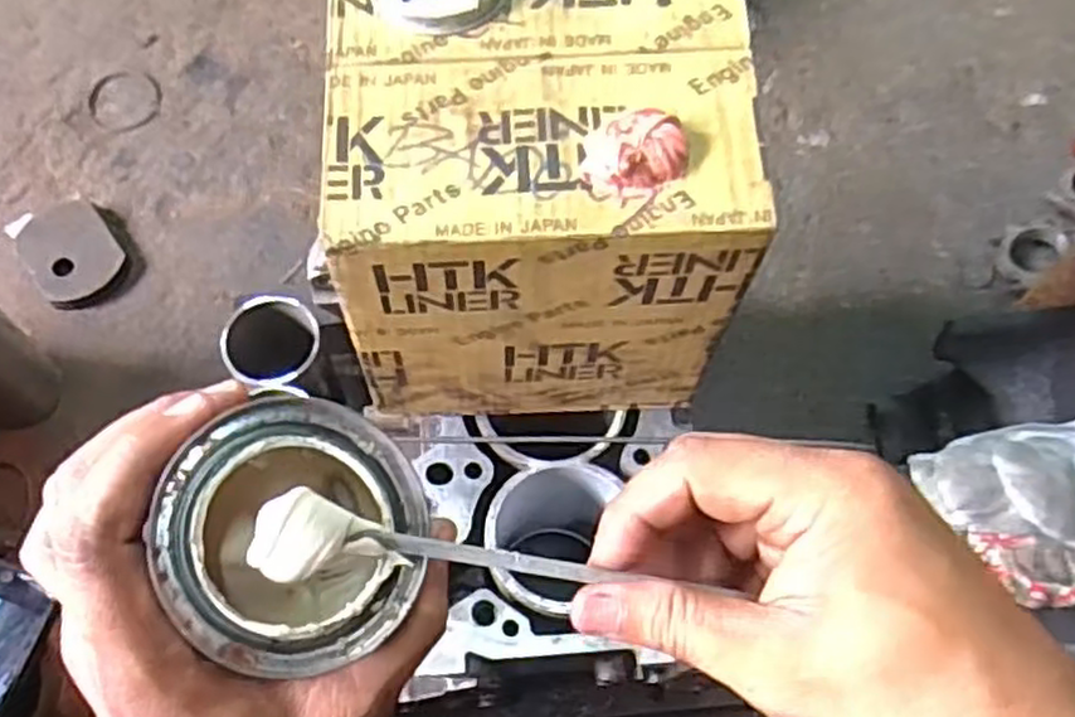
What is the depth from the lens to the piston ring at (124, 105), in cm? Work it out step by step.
Edges: (85, 101), (162, 101)
Real span across the line of sight ≈ 8.2 cm
Apparent span = 162 − 85 = 77 px
Focal length ≈ 880 px
Depth = focal length × real span / apparent span = 880 × 8.2 / 77 = 93.7 cm
